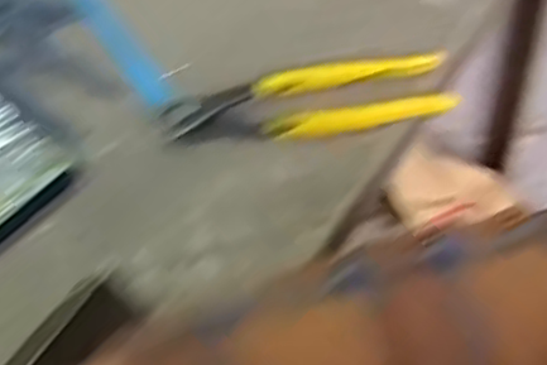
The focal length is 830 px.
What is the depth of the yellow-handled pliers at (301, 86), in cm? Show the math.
Edges: (158, 113), (445, 62)
Real size parallel to the image plane ≈ 16.9 cm
Size in pixels = √((445 − 158)² + (113 − 62)²) = 291 px
Distance from the camera = focal length × real size / size in pixels = 830 × 16.9 / 291 = 48.2 cm
